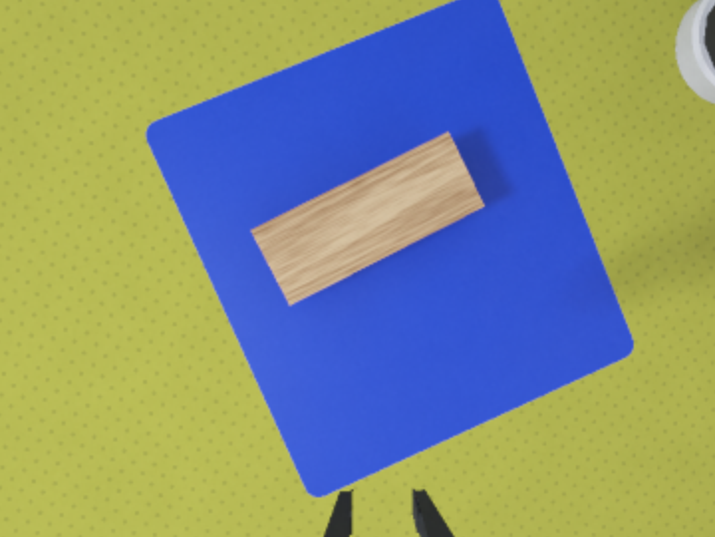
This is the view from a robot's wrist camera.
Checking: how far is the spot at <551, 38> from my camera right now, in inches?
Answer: 14.5 inches
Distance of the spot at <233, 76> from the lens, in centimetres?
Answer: 36.2 centimetres
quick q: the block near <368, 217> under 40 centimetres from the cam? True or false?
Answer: true
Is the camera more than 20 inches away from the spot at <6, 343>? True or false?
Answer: false
